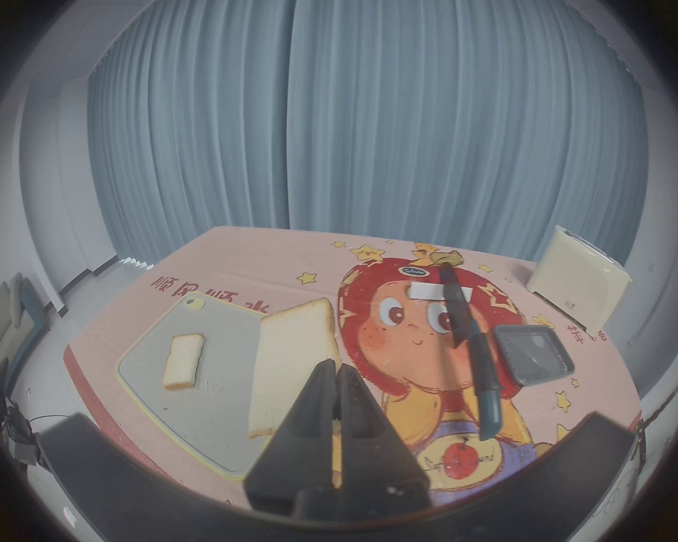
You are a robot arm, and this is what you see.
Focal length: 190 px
**Question:** How far does the spot at pixel (386, 293) lie from the point of view of this shot?
**Answer:** 0.318 m

**Question:** At what distance from the camera does the spot at pixel (466, 299) appear?
**Answer:** 0.213 m

**Question:** depth of the spot at pixel (280, 184)
**Answer:** 0.948 m

**Question:** Check the photo: how much farther is the spot at pixel (460, 114) than the spot at pixel (428, 379)?
**Answer:** 0.411 m

**Question:** The spot at pixel (428, 379) from the spot at pixel (466, 299), distance?
**Answer:** 0.111 m

